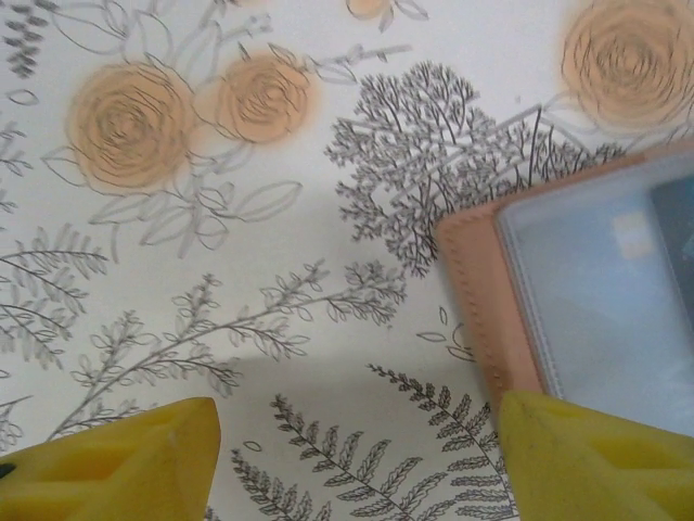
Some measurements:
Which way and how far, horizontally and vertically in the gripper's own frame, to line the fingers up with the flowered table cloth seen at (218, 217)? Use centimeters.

Left: 4.1 cm and up: 2.9 cm

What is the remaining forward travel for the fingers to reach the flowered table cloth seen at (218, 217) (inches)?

Approx. 1.9 in

